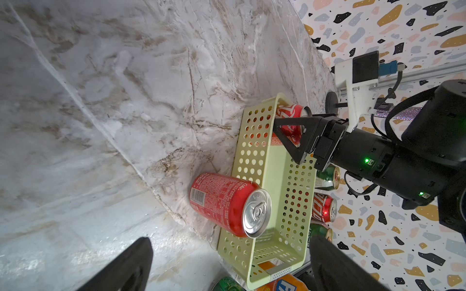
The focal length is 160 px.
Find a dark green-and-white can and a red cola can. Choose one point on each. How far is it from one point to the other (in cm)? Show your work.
Dark green-and-white can: pixel (327, 178), depth ≈ 39.5 cm
Red cola can: pixel (232, 201), depth ≈ 19.6 cm
Offset in the image plane ≈ 23.3 cm
Depth offset = 39.5 - 19.6 = 19.9 cm
Total distance = sqrt(offset in the image plane^2 + depth offset^2) = sqrt(23.3^2 + 19.9^2) = 30.6 cm
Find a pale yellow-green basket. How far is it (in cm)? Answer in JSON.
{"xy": [264, 164], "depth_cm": 25.9}
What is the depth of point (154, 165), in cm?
22.3
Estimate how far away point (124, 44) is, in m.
0.20
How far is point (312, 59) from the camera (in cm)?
55.4
